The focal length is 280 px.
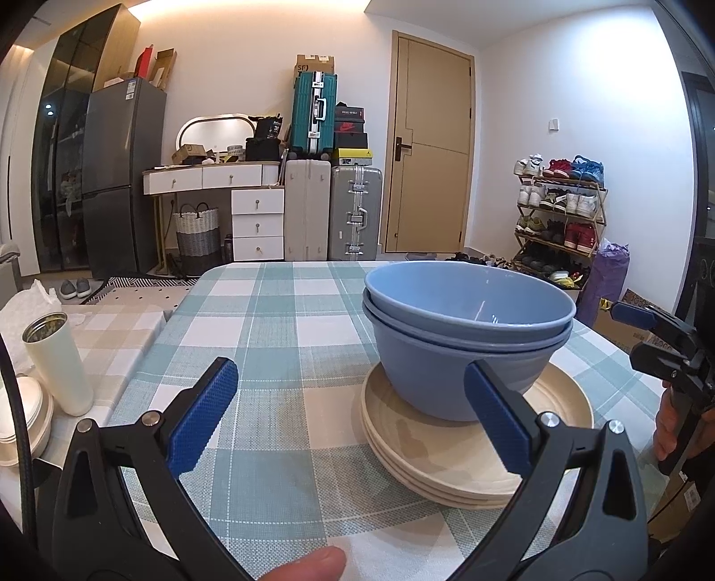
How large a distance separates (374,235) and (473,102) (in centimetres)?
232.9

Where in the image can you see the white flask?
(58, 362)

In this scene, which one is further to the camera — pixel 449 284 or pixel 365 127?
pixel 365 127

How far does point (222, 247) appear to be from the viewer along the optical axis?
2.302 metres

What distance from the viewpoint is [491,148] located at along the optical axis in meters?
2.668

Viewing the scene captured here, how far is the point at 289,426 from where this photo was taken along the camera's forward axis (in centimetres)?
23.4

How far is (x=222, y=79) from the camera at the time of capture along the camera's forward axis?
1924mm

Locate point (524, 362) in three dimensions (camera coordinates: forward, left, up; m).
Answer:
(0.145, -0.116, -0.054)

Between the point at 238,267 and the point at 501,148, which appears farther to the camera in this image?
the point at 501,148

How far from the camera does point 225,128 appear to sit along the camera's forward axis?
6.918 feet

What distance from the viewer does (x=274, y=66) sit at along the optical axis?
1984 mm

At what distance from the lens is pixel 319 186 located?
2.126 metres

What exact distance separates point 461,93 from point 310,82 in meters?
1.992

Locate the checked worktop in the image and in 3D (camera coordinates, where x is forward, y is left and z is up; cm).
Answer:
[277, 322], at (43.9, 11.7, -7.1)

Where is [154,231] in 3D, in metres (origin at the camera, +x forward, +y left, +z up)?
(2.079, 1.825, 0.458)

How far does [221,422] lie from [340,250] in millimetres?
2159

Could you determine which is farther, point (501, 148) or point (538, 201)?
point (501, 148)

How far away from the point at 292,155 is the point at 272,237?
2.296 ft

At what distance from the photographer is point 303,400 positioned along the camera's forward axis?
0.273 metres
